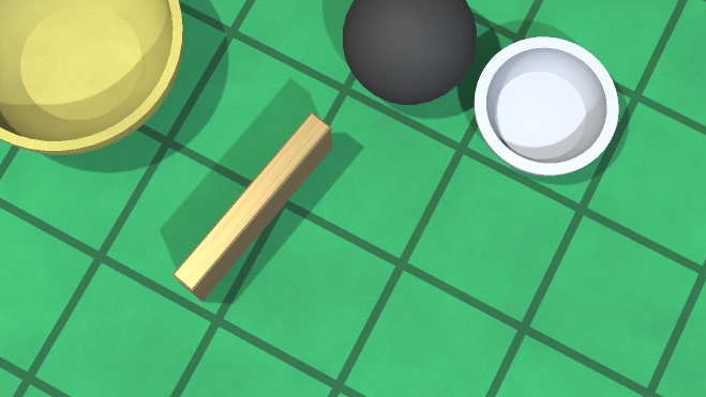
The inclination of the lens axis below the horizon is 78°.
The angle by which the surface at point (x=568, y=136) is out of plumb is 90°.
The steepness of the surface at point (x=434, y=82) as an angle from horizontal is 65°.
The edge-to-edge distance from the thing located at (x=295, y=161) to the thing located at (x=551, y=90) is 61 millimetres.
